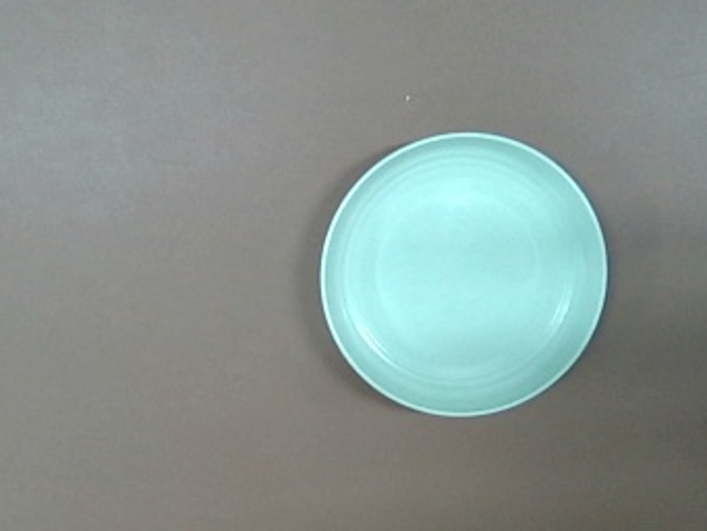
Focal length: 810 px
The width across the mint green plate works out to 7 inches.
